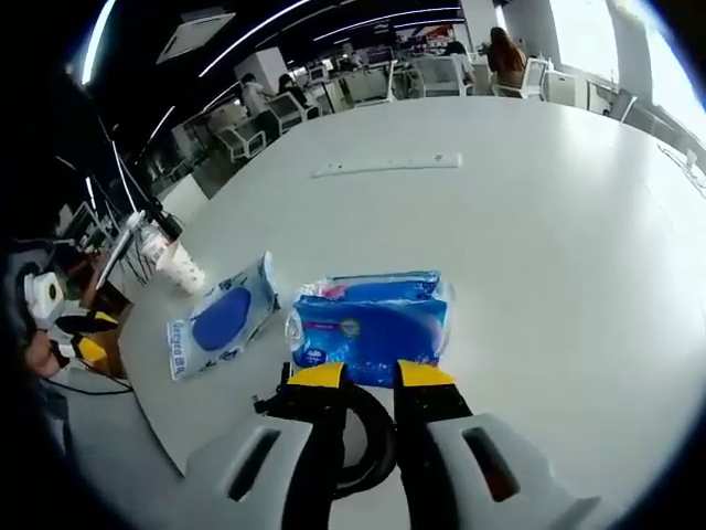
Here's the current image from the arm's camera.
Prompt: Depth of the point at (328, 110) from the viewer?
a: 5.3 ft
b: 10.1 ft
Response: b: 10.1 ft

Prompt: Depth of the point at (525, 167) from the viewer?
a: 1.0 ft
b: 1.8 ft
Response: a: 1.0 ft

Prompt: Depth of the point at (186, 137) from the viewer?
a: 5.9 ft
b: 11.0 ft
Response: b: 11.0 ft

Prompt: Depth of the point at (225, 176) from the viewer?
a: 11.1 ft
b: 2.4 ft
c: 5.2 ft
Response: a: 11.1 ft

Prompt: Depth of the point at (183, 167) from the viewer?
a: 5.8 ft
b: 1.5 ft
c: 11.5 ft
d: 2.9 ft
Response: c: 11.5 ft

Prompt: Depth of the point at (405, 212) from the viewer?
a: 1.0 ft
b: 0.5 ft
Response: a: 1.0 ft

